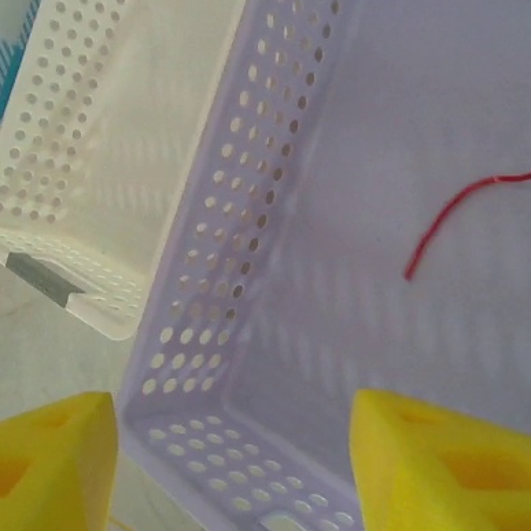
**Question:** Given that the grey strip at (24, 265) won't move, must the lilac basket at (438, 39) go left or right to reach it? Answer in JSON.
**Answer:** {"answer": "left"}

**Question:** To get the grey strip at (24, 265) to the lilac basket at (438, 39), which way does it have to go in the frame: down or up? Answer in JSON.
**Answer:** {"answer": "up"}

